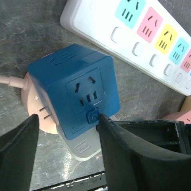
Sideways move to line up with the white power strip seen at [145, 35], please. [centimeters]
right: 9.9 cm

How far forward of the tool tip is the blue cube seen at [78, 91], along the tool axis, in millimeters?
~7 mm

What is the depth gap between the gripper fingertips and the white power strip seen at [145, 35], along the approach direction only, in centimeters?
~11.6 cm

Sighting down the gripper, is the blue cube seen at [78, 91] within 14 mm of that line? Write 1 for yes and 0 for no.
0

